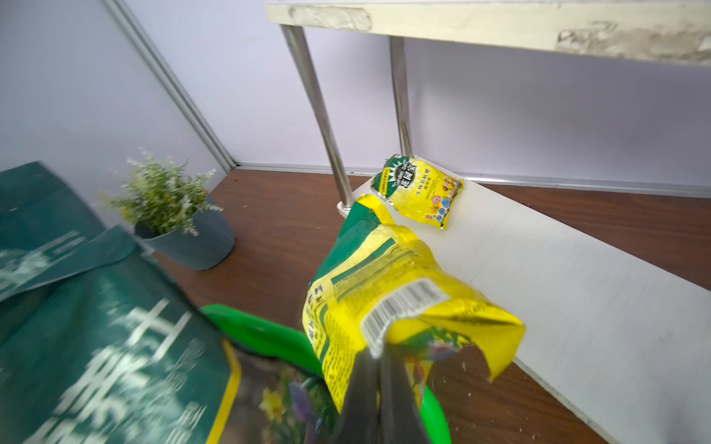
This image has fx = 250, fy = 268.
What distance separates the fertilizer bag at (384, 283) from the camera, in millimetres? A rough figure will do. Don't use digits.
one hundred one millimetres
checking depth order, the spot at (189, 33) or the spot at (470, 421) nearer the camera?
the spot at (470, 421)
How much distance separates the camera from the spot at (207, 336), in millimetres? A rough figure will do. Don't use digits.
one hundred eighty-two millimetres
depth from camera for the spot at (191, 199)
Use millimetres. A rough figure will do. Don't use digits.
four hundred fifty-seven millimetres
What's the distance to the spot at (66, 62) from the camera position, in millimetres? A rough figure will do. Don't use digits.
four hundred ninety-nine millimetres
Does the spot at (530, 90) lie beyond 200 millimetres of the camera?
yes
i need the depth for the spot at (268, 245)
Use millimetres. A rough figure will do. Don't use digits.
five hundred fifty-four millimetres
